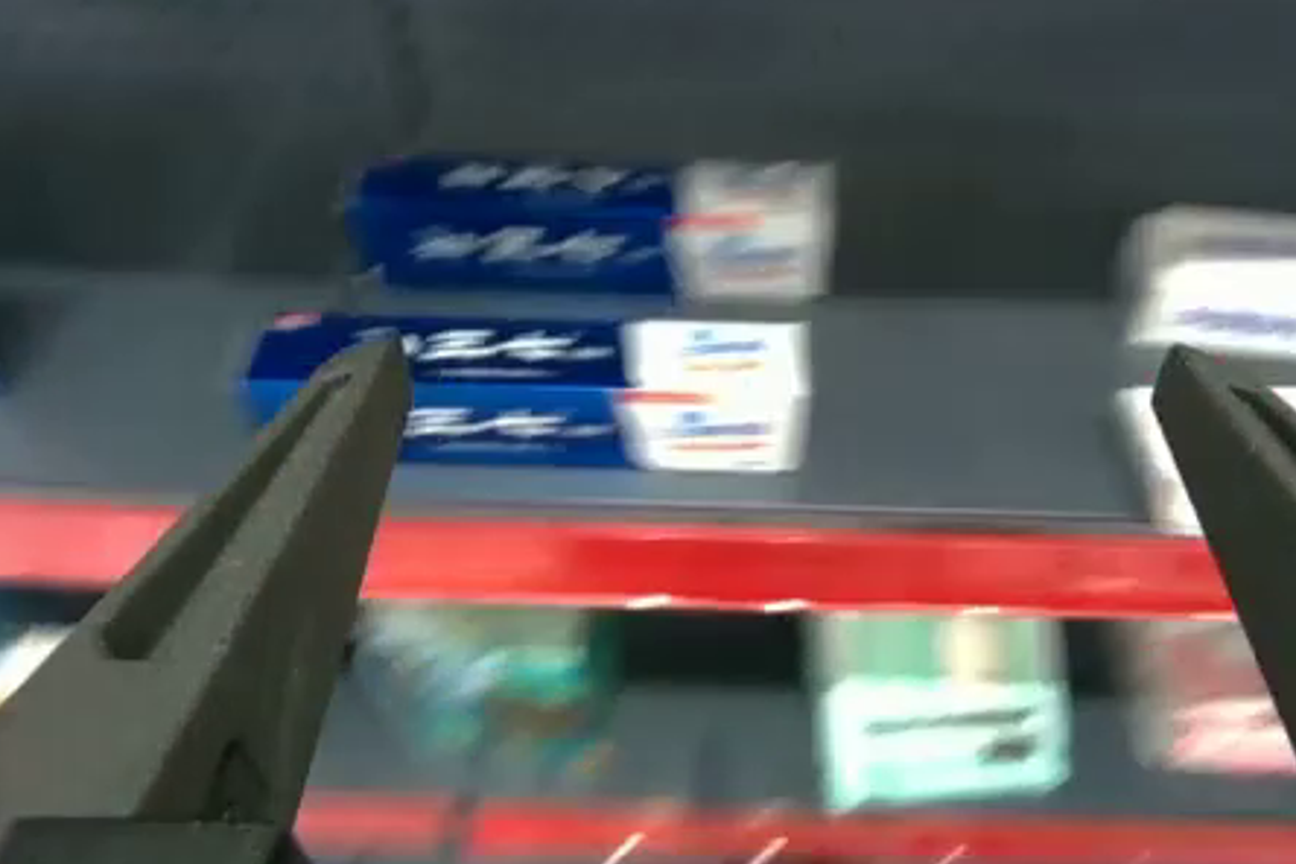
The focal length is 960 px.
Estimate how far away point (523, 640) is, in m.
0.60
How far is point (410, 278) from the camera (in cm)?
48.8
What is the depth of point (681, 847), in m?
0.73
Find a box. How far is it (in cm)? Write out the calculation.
Location: (649, 395)
Edge pixels: (523, 462), (527, 319)
Apparent span = √((527 − 523)² + (462 − 319)²) = 143 px
Actual span ≈ 6.2 cm
Depth = focal length × actual span ÷ apparent span = 960 × 6.2 ÷ 143 = 41.6 cm
